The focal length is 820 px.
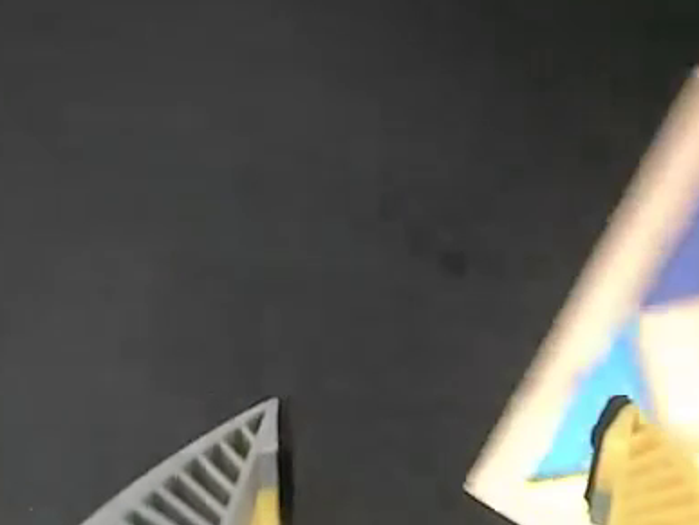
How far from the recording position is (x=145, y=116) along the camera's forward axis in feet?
0.802

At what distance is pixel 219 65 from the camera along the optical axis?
237 millimetres

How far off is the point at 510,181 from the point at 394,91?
40mm

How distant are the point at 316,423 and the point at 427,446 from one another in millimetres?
33

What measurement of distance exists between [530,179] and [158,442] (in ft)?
0.445

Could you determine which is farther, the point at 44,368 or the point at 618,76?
the point at 44,368

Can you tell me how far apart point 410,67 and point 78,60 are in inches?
4.03

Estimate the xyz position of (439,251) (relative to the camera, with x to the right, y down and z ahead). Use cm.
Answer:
(2.5, -0.3, 22.5)

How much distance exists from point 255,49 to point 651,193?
113 mm

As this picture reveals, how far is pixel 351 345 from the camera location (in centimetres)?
23.2

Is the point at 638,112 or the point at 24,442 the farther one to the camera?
the point at 24,442

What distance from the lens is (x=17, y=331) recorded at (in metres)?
0.262

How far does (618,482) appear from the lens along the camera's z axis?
109mm

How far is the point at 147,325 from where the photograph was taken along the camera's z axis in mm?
249

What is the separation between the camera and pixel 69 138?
9.94 inches

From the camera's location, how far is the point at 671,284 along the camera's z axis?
209 mm

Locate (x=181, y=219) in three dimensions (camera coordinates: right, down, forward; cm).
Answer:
(-5.0, -1.3, 24.3)

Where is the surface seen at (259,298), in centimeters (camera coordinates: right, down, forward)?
(-2.6, 1.1, 23.8)

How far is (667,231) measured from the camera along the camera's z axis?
20.9cm

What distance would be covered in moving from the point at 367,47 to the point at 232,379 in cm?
10.3
